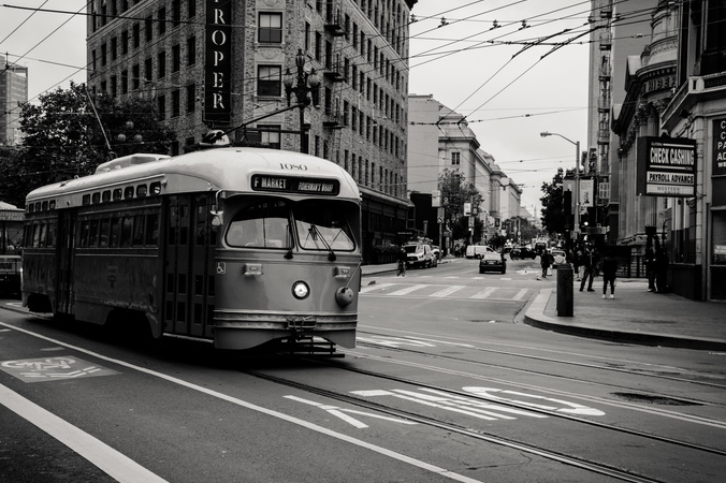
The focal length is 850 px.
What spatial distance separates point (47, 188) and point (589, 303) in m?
17.5

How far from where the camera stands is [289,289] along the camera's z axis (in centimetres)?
1179

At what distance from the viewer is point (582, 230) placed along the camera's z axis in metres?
69.1

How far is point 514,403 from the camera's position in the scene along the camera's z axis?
955 cm

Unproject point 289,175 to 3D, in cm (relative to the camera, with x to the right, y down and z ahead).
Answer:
(-105, -94, 1210)

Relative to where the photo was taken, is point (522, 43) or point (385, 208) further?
point (385, 208)

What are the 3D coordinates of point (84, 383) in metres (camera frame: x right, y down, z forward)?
(-3.44, 1.76, 10.44)

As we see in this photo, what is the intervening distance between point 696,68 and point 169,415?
25.6 m

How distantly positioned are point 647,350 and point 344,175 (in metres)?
7.71

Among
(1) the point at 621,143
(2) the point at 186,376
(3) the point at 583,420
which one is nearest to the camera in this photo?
(3) the point at 583,420

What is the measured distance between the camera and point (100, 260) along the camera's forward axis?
50.7 ft

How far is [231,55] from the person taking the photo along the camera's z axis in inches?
1833

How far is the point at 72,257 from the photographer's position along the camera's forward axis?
1704 cm

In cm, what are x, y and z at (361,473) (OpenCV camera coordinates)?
(-1, 174, 638)

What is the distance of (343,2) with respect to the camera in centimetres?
5545

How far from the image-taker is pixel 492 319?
2395cm

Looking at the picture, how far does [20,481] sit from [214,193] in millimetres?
6293

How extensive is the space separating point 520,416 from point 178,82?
46.5 m

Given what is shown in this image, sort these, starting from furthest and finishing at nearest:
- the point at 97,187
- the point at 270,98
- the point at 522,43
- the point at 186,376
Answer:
the point at 270,98
the point at 522,43
the point at 97,187
the point at 186,376

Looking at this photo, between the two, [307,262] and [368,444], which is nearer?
[368,444]

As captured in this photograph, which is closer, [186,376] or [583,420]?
[583,420]

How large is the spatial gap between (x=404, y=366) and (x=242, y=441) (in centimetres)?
544

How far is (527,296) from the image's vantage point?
112 ft
